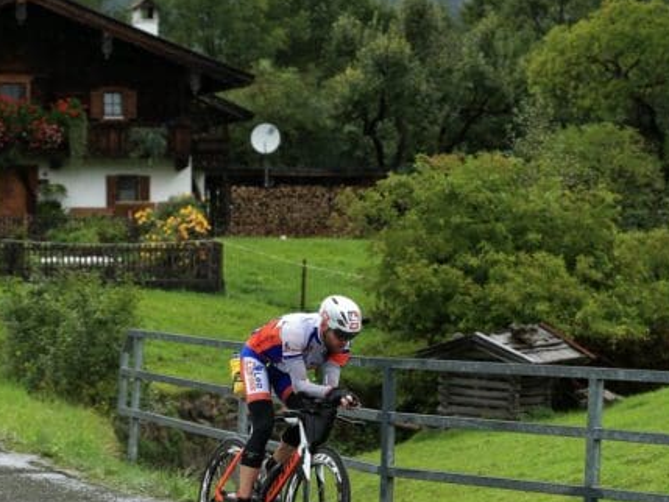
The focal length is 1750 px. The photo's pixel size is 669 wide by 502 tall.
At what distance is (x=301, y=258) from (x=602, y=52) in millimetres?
15495

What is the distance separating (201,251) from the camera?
44.4 m

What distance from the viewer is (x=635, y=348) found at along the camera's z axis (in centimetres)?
3908

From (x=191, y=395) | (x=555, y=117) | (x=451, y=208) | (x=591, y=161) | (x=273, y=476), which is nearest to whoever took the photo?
(x=273, y=476)

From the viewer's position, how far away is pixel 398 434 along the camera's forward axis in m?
36.1

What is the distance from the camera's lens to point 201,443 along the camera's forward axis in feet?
88.9

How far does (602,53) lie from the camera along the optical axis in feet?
201

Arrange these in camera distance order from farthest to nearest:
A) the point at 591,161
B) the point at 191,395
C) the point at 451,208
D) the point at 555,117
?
the point at 555,117
the point at 591,161
the point at 451,208
the point at 191,395

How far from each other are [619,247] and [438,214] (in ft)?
14.8

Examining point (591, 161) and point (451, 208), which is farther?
point (591, 161)

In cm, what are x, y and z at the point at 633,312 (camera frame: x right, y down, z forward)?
(636, 131, 3747)

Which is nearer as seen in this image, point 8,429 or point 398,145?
point 8,429

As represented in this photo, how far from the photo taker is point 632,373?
40.1ft

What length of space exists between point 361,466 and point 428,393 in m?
23.4

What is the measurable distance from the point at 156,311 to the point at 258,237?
1959cm

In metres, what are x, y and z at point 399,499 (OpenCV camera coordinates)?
(0.99, 3.77, 26.59)

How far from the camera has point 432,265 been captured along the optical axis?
122 feet

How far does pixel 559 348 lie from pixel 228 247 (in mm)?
20262

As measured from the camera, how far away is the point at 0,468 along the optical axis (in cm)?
1701

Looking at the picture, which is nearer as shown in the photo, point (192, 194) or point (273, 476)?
point (273, 476)

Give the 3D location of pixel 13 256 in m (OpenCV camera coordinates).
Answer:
(-7.68, 0.13, 41.57)

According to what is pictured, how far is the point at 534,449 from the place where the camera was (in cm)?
3050

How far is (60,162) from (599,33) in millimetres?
19058
